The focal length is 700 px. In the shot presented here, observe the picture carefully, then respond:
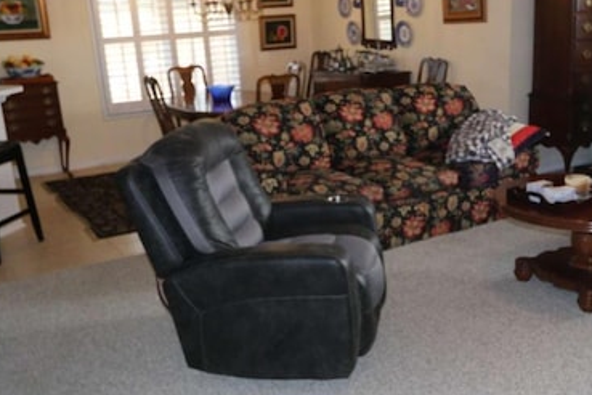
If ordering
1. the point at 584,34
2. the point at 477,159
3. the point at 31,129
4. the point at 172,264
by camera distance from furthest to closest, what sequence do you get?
1. the point at 31,129
2. the point at 584,34
3. the point at 477,159
4. the point at 172,264

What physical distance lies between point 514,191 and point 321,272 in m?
1.48

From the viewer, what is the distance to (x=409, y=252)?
4.36 m

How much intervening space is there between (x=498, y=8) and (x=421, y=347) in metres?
3.87

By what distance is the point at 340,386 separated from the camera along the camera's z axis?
2887 mm

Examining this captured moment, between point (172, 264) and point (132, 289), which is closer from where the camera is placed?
point (172, 264)

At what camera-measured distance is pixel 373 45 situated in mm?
7703

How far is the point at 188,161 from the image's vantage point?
286 centimetres

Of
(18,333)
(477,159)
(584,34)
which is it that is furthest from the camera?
(584,34)

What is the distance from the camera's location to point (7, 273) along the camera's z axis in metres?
4.63

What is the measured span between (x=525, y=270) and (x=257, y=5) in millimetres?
5610

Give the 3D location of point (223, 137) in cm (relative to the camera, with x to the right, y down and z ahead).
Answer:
(-33, -28, 334)

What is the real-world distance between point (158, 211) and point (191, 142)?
0.34 metres

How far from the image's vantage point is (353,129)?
4745 millimetres

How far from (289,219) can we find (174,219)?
77 cm

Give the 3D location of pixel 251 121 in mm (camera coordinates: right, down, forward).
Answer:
(-276, -478, 4451)

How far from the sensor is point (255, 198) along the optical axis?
11.3 ft

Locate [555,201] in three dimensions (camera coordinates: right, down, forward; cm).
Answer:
(133, 2, 346)

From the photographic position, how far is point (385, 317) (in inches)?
137

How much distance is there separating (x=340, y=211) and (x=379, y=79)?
3.92m

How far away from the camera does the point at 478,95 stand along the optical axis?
6396mm

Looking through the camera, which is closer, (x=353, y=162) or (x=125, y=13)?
(x=353, y=162)

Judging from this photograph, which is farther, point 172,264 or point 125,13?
point 125,13
